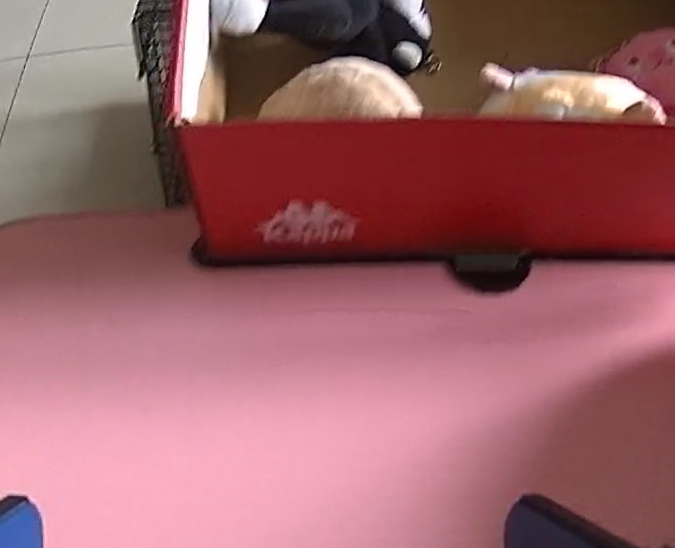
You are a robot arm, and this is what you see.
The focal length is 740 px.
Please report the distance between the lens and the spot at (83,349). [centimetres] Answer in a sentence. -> Looking through the camera, the spot at (83,349) is about 32.3 cm away.
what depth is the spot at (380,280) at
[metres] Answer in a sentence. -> The camera sees the spot at (380,280) at a depth of 0.352 m.
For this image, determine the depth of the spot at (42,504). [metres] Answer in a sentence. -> From where the picture was taken, the spot at (42,504) is about 0.277 m away.
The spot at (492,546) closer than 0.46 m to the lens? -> yep
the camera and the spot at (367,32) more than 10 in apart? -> yep
